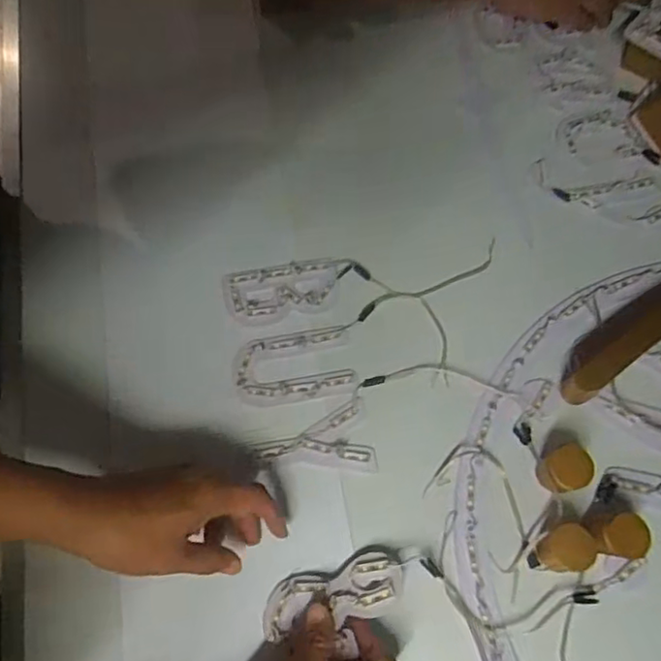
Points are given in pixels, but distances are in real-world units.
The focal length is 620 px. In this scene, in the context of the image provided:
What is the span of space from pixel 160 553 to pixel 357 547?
0.17 metres

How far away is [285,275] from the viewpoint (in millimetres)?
591

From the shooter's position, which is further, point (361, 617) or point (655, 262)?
point (655, 262)

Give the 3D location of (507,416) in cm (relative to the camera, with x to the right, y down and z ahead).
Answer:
(15.3, 7.4, 53.5)

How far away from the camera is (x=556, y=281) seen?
579 millimetres

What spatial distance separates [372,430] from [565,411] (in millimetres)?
167

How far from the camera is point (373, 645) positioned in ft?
1.53

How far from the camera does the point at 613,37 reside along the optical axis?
684mm

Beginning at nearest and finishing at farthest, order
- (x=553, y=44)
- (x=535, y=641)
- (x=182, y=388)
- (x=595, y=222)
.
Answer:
(x=535, y=641) → (x=182, y=388) → (x=595, y=222) → (x=553, y=44)

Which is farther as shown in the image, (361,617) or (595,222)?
(595,222)

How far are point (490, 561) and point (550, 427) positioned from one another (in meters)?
0.12

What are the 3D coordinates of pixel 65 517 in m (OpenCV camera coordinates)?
(-0.160, 0.113, 0.374)

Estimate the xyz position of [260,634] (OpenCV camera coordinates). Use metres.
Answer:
(-0.055, 0.239, 0.486)

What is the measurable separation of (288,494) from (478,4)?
0.55 metres

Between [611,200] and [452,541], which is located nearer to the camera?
[452,541]

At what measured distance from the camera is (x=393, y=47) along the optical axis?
0.68m

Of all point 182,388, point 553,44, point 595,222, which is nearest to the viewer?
point 182,388

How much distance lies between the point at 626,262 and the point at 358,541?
1.180ft

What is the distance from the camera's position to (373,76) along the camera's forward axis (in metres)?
0.68

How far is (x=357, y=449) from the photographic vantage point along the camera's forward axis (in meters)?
0.53

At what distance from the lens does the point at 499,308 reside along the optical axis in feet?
1.88

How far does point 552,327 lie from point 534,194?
146 mm

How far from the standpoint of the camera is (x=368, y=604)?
47.0 centimetres
